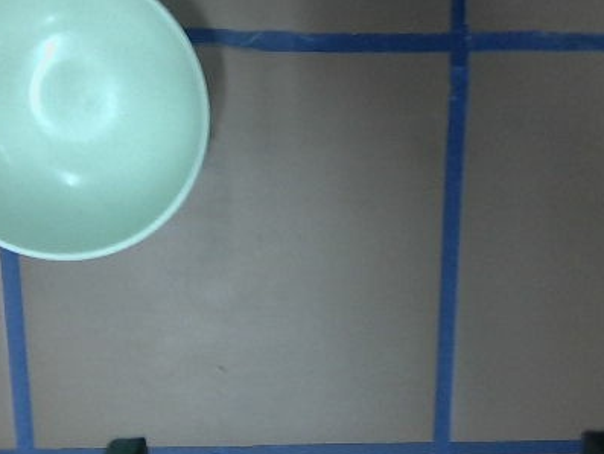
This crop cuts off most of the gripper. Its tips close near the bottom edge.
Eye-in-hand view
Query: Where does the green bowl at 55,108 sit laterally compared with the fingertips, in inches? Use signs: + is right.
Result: -5.6
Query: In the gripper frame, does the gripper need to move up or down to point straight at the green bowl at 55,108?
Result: up
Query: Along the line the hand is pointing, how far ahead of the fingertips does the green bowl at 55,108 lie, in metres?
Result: 0.209
